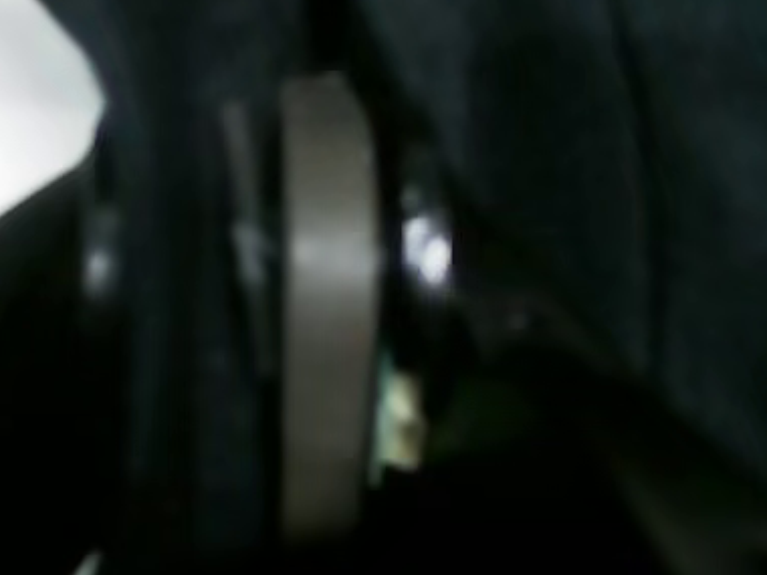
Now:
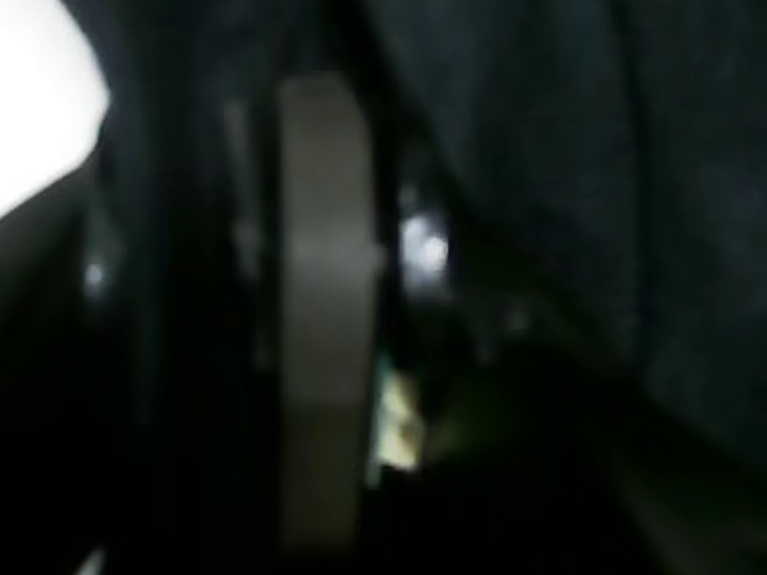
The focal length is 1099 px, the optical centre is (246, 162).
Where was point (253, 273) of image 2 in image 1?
moved
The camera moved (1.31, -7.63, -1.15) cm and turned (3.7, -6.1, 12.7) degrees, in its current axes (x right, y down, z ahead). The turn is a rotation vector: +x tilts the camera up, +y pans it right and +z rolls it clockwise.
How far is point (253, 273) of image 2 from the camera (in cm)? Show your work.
Same point in image 1: it moved, so can't triangulate
Depth ~ 9.4 cm
